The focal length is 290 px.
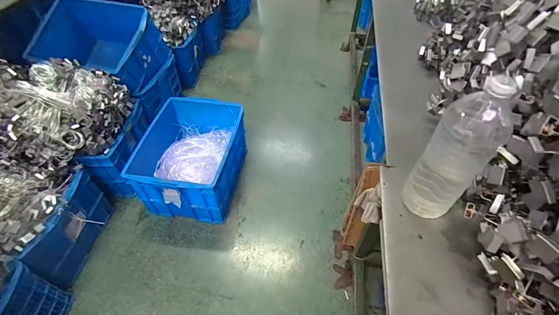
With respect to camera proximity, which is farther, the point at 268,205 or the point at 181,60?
the point at 181,60

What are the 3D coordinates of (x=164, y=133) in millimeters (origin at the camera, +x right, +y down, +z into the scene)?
(-587, -123, 1491)

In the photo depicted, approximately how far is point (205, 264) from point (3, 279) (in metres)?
0.670

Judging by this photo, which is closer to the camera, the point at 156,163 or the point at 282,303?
the point at 282,303

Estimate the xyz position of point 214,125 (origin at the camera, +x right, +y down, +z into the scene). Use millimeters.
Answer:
(-365, -180, 1635)

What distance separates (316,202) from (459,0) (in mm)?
1001

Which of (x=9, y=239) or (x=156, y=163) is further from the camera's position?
(x=156, y=163)

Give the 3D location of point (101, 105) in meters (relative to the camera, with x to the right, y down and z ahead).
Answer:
(-0.760, -0.220, 1.244)

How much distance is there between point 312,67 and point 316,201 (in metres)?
1.216

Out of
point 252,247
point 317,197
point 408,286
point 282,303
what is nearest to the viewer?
point 408,286

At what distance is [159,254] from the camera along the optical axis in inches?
52.60

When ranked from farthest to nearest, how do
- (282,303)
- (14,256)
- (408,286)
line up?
(282,303)
(14,256)
(408,286)

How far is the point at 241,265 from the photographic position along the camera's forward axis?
4.257 ft

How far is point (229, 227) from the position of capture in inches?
55.62

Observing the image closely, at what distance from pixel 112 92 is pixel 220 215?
2.404 ft

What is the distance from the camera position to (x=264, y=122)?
80.40 inches

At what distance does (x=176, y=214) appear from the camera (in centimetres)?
141.3

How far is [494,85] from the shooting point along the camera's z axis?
0.417 meters

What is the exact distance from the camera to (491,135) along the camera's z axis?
515mm

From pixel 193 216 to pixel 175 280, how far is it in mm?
289

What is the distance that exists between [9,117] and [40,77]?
0.227 m

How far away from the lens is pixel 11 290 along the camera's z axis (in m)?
0.935

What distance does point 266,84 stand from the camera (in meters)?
2.241
